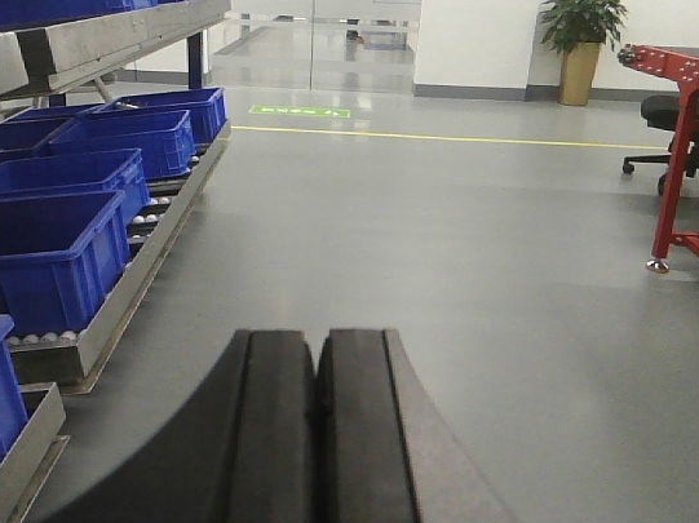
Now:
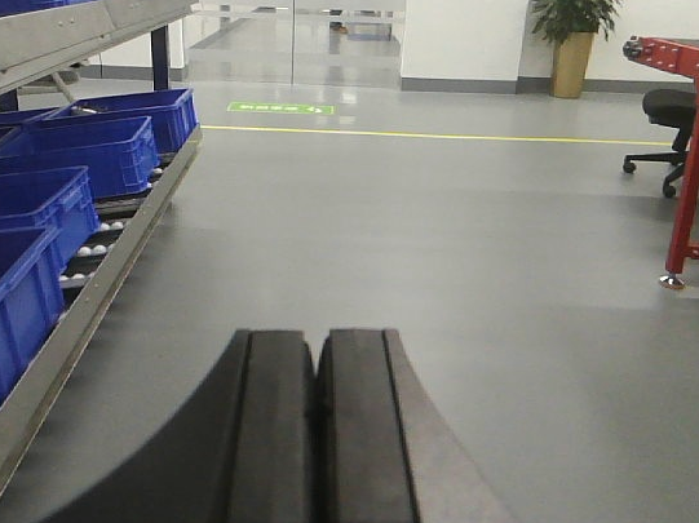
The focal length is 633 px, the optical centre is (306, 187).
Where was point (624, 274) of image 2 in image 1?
[615, 259]
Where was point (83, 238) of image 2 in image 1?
[137, 209]
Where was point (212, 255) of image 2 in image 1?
[240, 236]
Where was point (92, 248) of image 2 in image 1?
[145, 217]
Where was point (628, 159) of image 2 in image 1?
[627, 160]
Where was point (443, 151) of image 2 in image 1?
[453, 152]
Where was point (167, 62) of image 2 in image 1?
[200, 64]
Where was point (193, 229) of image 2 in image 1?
[222, 214]
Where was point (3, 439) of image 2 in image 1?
[93, 345]
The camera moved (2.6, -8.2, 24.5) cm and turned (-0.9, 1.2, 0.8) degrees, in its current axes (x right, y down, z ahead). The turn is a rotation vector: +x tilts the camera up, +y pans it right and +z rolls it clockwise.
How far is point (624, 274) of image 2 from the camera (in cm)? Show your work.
Same point in image 1: (615, 259)
Lens distortion: small
Corrected for the turn = (615, 259) rotated by (0.9, -1.2, -0.8) degrees = (599, 244)
Shift in y = 244 − 274 = -30 px
Pixels from centre = 244 − 187 = 57 px
Depth = (focal length × move down − pixels from centre × move ahead) / shift = (633 × (-8.2) − 57 × 24.5) / (-30) = (-5190.6 − 1396.5) / (-30) = -6587.1 / (-30) = 219.6 cm
